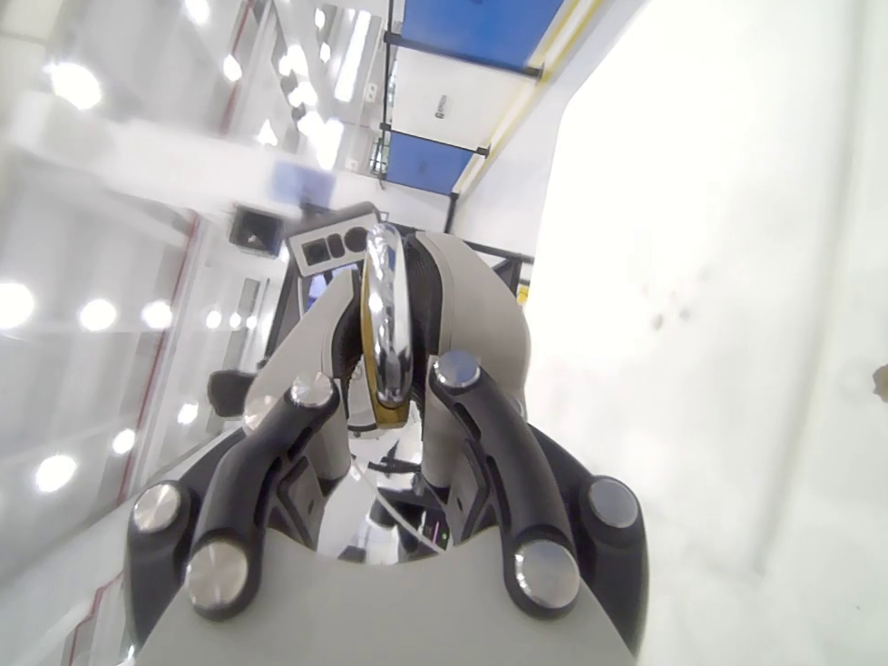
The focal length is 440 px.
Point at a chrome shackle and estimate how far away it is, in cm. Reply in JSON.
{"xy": [385, 328], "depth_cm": 10.0}
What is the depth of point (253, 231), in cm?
405.0
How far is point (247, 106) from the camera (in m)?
4.469
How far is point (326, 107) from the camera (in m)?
5.211
